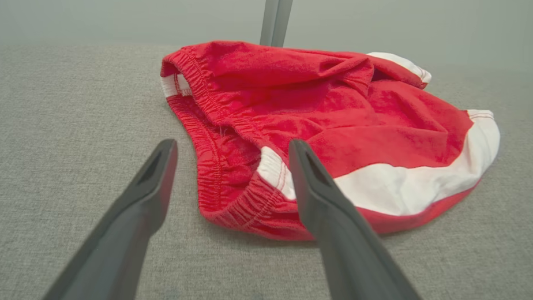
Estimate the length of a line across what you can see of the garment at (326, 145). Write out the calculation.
Physical size: about 25.3 cm
Endpoints: (190, 135), (493, 158)
Size in pixels = sqrt((493 - 190)^2 + (158 - 135)^2) = 304 px
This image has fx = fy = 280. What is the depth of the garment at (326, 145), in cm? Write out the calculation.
Depth = focal length * physical size / size in pixels = 280 * 25.3 / 304 = 23.3 cm
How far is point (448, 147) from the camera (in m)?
0.23
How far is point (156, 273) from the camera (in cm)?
15.9
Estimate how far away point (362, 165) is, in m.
0.19
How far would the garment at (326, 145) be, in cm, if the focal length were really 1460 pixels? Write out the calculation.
Depth = focal length * physical size / size in pixels = 1460 * 25.3 / 304 = 121.5 cm
